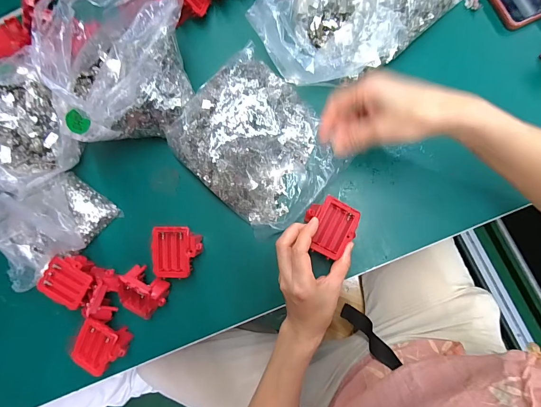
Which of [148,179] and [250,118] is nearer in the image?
[250,118]

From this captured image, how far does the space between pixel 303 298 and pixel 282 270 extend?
0.124 ft

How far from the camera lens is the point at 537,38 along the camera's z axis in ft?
1.288

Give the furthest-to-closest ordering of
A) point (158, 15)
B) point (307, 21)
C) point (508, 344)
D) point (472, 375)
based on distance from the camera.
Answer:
point (508, 344) > point (307, 21) > point (158, 15) > point (472, 375)

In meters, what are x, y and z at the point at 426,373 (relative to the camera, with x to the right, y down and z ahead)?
(0.166, 0.181, 0.326)

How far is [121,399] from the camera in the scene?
2.341 ft

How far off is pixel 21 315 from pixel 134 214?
230 millimetres

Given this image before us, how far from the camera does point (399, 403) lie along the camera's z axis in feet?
1.025

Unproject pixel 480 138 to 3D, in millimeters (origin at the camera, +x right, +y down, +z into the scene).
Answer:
(186, -57, 270)

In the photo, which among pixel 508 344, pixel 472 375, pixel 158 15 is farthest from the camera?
pixel 508 344

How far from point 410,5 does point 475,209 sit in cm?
26.8

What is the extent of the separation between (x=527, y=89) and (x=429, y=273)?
0.284 metres

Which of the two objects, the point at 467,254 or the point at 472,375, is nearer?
the point at 472,375

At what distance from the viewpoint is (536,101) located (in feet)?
1.306

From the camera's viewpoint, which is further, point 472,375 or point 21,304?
point 21,304

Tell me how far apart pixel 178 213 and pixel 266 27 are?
0.271 metres

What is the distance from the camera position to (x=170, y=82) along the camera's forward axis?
1.311ft

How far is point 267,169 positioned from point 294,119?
0.075 metres

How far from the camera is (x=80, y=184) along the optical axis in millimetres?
444

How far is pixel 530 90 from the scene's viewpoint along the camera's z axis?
1.307 feet

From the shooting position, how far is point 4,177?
41.9cm

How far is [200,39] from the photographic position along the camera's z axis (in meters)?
0.473

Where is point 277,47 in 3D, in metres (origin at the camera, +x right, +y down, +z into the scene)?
(0.009, -0.188, 0.369)
